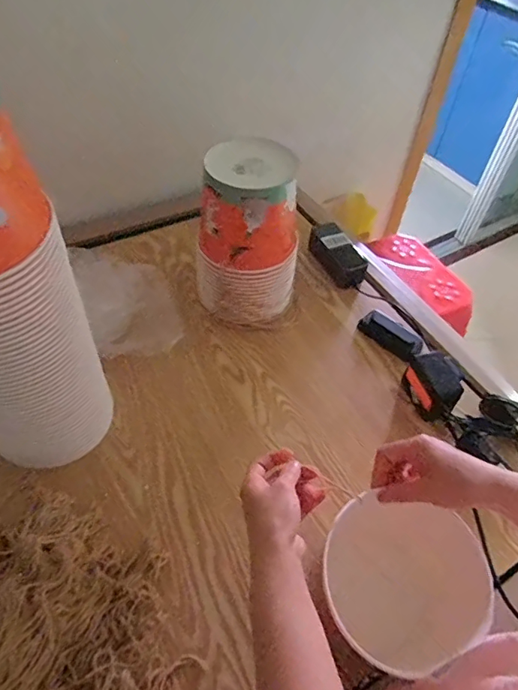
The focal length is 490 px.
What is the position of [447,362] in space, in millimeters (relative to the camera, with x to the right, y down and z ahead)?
(267, 25, 696)

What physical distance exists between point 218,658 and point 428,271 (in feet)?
3.09

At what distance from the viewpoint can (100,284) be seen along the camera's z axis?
751 mm

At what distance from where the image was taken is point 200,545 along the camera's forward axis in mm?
593

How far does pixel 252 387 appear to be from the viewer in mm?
748

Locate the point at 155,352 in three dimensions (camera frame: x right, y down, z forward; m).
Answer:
(-0.161, 0.011, 0.763)

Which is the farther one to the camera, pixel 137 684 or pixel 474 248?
pixel 474 248

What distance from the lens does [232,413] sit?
719 millimetres

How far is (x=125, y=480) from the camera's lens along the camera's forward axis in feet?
2.09

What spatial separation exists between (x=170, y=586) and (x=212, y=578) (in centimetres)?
4.9

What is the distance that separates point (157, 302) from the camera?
2.591ft

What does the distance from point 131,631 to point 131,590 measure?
0.04 meters

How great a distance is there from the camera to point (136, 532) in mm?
588

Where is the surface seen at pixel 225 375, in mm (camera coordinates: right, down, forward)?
(-52, 47, 758)

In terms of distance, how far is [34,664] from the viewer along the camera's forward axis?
0.46m

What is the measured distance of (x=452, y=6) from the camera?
1.20m

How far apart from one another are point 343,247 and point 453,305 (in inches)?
16.13

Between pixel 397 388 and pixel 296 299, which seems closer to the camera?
pixel 397 388

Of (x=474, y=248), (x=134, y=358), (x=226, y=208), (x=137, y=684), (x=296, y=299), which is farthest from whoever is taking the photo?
(x=474, y=248)

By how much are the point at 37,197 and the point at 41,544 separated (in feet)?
1.21

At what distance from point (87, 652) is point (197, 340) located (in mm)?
441

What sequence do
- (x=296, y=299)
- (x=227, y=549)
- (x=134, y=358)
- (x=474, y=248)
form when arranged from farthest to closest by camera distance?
(x=474, y=248)
(x=296, y=299)
(x=134, y=358)
(x=227, y=549)

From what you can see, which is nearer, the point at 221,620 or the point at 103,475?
the point at 221,620
